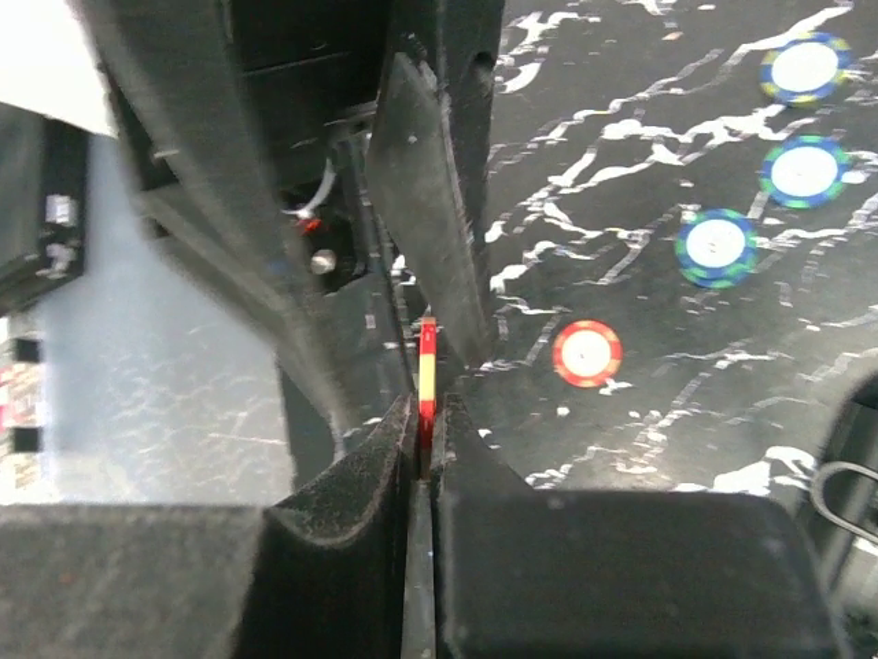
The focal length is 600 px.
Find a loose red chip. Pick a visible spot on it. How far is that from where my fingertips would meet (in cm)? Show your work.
Where the fingertips would meet: pixel (427, 406), depth ≈ 14.9 cm
Loose red chip: pixel (587, 350), depth ≈ 35.6 cm
Ahead = object depth − fingertip depth = 35.6 − 14.9 = 20.7 cm
Right of the fingertips ≈ 8.5 cm
Down from the fingertips ≈ -0.9 cm
Straight-line distance = √(ahead² + right² + down²) = √(20.7² + 8.5² + (-0.9)²) = 22.4 cm
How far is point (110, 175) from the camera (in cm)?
68.9
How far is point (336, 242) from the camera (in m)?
0.474
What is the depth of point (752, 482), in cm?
30.3
